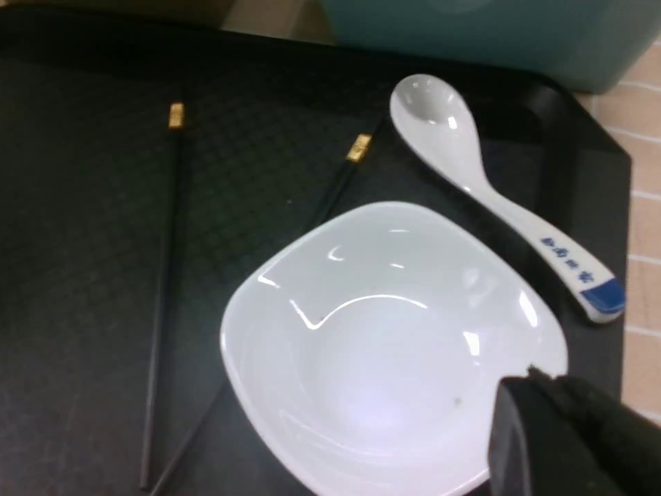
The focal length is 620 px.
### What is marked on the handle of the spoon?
Blue characters and a blue tip

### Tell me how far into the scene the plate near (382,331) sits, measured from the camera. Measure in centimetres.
28.0

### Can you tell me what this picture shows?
A shiny white dish, a white spoon and two black chopsticks with gold-coloured ends sit on a black tray, with part of a dark gripper at the lower right.

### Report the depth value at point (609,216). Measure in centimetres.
28.8

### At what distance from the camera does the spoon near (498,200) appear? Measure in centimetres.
30.3

